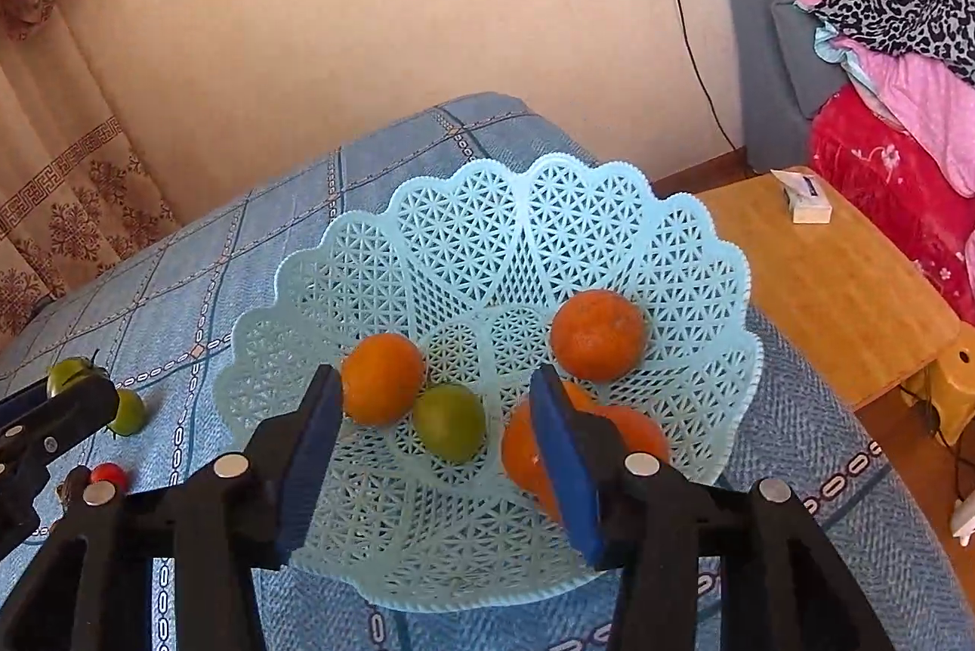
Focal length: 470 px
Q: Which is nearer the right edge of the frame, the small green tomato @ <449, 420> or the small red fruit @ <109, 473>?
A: the small green tomato
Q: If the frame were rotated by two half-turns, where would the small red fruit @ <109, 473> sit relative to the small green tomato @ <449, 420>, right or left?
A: left
